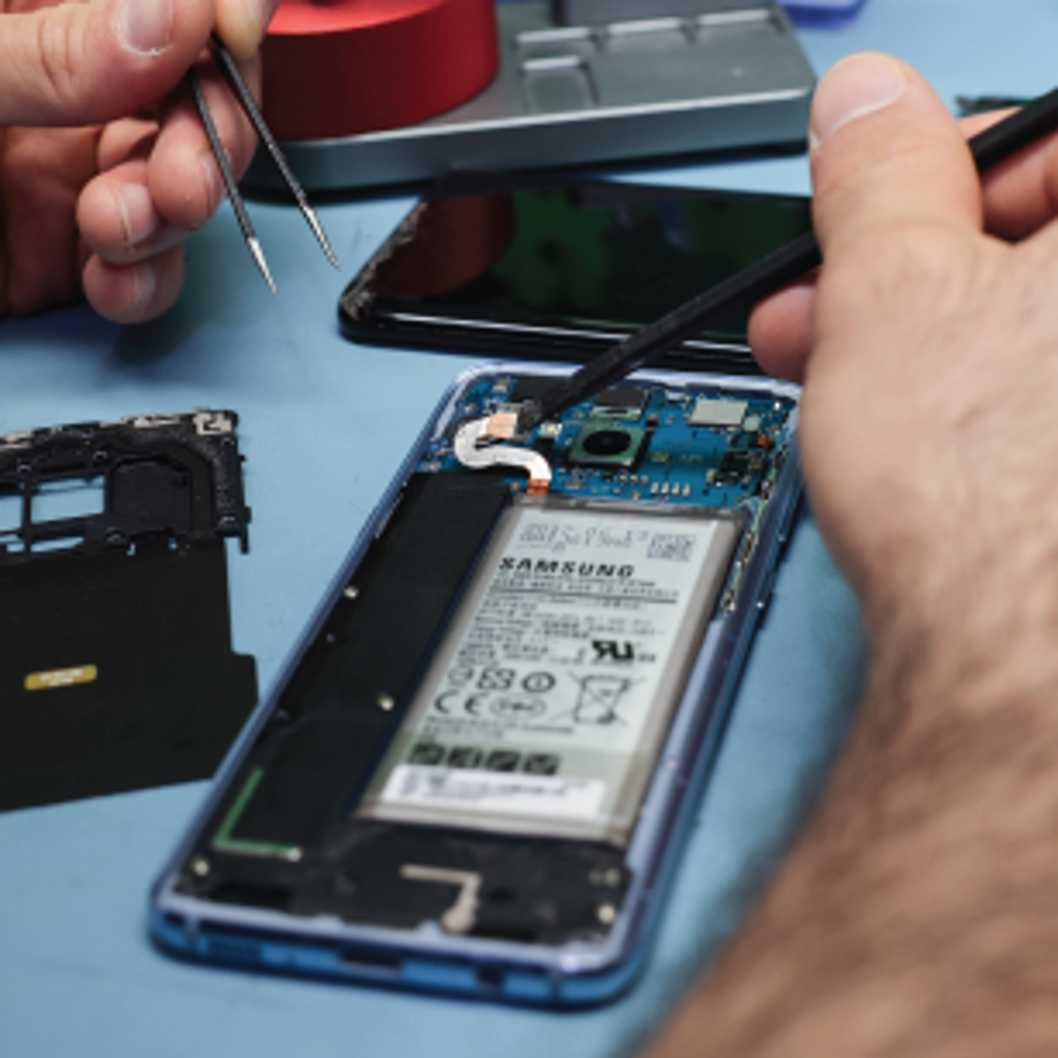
In this image, is the disassembled smartphone near (504, 701) narrower than 100 mm?
Answer: yes
Jaw opening for the smartphone battery near (560, 670) in mm? A rough figure will do. Reply in plain English.
Answer: The real-world width of the smartphone battery near (560, 670) is close to 40 mm.
Which lies at the greater depth: the tweezers near (222, 56) or the disassembled smartphone near (504, 701)? Reply in plain English.
Answer: Looking at the tweezers near (222, 56) and the disassembled smartphone near (504, 701), the one further back is the tweezers.
